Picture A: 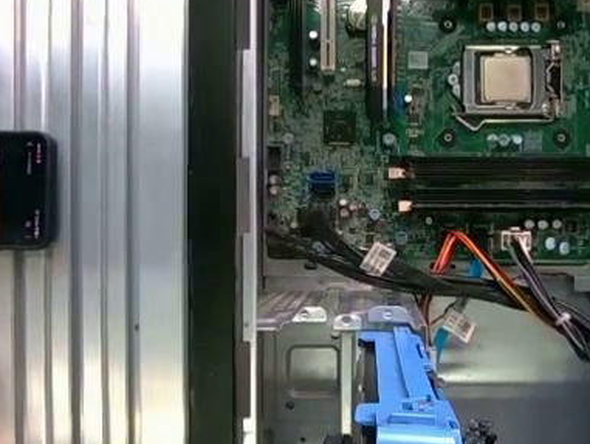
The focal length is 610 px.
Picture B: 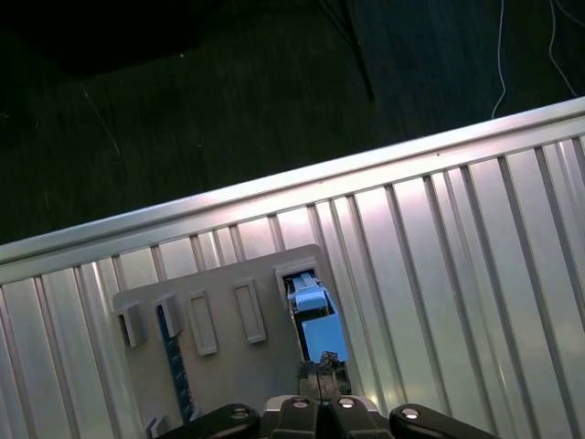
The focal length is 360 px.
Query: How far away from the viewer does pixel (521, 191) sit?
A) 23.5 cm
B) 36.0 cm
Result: B
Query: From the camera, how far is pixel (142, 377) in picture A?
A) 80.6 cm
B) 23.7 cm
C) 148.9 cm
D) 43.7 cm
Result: D
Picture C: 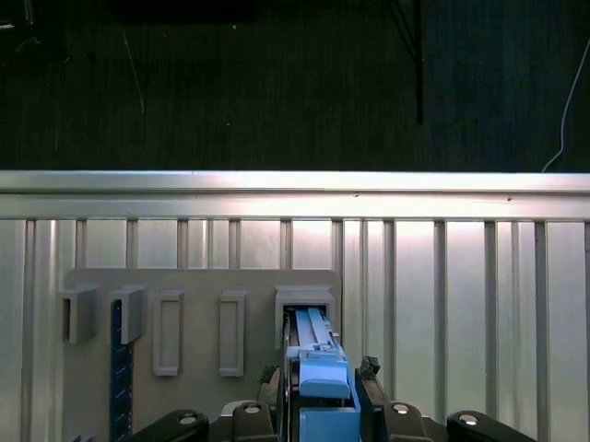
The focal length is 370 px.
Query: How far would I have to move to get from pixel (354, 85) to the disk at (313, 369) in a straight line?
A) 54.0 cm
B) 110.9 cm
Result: B
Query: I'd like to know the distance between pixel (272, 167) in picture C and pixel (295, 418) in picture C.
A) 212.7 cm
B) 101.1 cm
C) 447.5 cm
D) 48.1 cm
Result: B
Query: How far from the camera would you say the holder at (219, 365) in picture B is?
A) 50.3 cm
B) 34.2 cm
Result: B
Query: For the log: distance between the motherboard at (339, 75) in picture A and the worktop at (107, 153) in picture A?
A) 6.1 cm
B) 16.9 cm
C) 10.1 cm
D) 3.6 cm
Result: B
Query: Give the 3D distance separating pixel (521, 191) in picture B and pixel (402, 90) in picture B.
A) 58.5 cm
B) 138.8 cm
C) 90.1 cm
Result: C
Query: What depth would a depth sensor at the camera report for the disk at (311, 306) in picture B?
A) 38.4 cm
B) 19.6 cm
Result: B
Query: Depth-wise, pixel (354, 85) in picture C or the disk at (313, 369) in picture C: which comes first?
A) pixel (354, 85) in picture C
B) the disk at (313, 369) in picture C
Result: B
